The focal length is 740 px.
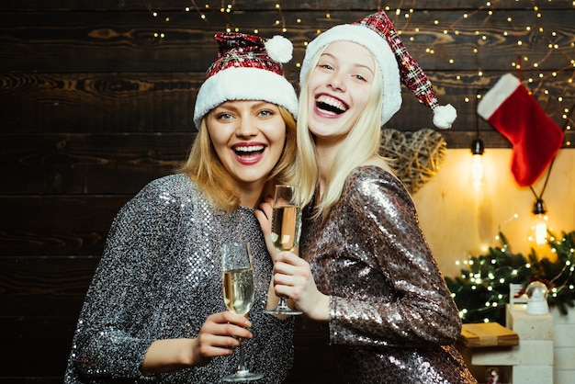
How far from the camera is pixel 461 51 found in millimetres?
3467

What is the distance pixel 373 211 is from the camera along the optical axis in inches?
67.1

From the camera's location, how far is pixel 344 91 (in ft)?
6.28

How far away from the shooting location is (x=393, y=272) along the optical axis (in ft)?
5.60

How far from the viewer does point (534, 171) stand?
3422 millimetres

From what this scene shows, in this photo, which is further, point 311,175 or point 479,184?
point 479,184

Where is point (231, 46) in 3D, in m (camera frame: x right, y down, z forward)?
(-0.16, -0.41, 2.08)

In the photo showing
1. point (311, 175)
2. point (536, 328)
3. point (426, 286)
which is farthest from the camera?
point (536, 328)

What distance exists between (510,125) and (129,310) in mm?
2275

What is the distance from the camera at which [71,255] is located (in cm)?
350

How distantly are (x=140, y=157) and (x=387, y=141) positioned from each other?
1.15 metres

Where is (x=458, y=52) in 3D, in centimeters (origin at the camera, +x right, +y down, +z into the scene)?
(81, -65, 347)

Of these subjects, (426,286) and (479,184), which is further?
(479,184)

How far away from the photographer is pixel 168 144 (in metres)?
3.46

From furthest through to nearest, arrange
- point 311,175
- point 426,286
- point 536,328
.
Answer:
point 536,328 > point 311,175 > point 426,286

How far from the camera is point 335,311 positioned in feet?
5.51

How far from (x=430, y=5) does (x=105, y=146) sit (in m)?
1.66

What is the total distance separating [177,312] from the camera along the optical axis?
182 centimetres

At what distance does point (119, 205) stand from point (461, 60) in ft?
5.75

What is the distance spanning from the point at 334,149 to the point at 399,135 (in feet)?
4.75

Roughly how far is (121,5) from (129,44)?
0.18m

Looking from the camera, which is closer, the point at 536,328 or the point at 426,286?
the point at 426,286

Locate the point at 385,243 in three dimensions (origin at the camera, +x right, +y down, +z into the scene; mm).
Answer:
(225, 119, 1695)
